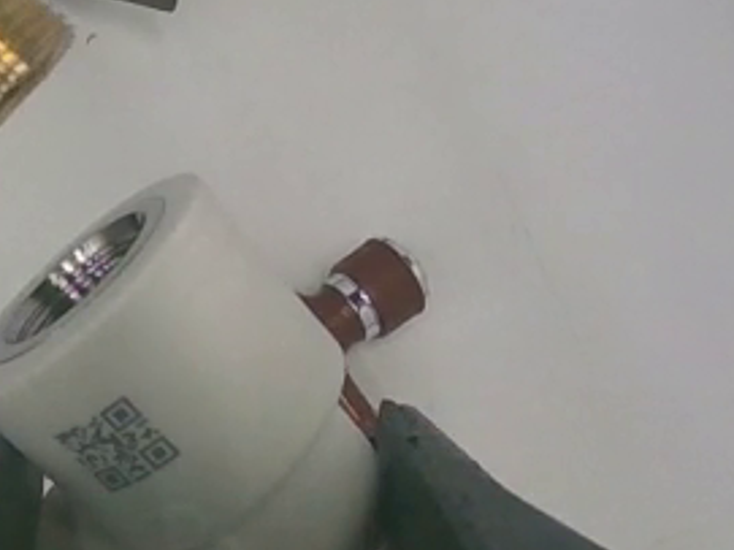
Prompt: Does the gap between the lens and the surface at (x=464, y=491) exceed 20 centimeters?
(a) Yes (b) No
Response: (b) No

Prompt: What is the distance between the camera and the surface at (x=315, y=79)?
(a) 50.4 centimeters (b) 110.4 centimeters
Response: (a) 50.4 centimeters

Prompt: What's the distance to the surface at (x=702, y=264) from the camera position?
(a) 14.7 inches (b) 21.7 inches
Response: (b) 21.7 inches

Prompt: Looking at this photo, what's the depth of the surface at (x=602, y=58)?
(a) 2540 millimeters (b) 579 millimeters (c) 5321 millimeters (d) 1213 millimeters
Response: (b) 579 millimeters

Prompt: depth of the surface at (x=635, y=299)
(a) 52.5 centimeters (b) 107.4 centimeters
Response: (a) 52.5 centimeters

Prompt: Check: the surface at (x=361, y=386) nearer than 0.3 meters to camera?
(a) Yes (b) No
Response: (b) No

